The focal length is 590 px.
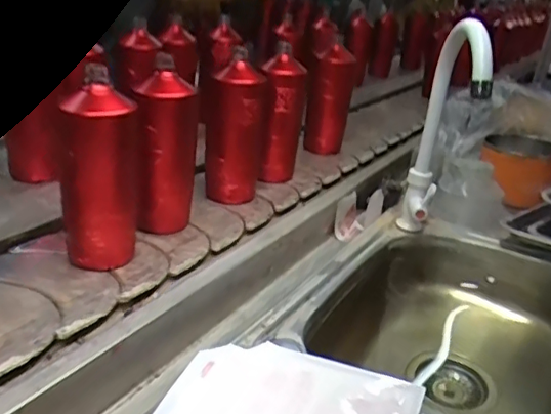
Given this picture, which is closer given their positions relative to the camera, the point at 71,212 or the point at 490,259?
the point at 71,212

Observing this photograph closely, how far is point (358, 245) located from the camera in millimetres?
808

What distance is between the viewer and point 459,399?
0.673 meters

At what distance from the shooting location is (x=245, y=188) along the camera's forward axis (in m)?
0.852

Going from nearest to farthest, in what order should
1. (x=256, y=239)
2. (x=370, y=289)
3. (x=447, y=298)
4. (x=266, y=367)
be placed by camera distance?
(x=266, y=367)
(x=256, y=239)
(x=447, y=298)
(x=370, y=289)

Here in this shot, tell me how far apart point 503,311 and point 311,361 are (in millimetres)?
376

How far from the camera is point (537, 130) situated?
1.094m

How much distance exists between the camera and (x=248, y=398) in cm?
50.1

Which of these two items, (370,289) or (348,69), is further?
(348,69)

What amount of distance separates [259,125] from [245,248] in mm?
240

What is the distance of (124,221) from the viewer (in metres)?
0.652

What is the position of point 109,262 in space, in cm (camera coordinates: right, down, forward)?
(-18.4, 6.2, 64.8)

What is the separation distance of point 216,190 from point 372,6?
1769 mm

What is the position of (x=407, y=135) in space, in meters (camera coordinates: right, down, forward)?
(0.287, -0.155, 1.278)

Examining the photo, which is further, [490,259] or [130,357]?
[490,259]

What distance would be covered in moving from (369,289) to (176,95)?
1.454 ft

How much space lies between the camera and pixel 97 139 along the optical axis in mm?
598

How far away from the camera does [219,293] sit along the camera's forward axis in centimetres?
64.7

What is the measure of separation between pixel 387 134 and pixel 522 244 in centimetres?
48.7

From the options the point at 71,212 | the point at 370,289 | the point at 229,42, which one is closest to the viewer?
the point at 71,212

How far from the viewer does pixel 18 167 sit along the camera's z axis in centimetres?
84.9

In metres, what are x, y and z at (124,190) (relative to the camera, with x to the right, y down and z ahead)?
(-0.166, -0.019, 0.643)

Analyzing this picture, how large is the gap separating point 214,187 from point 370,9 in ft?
5.750
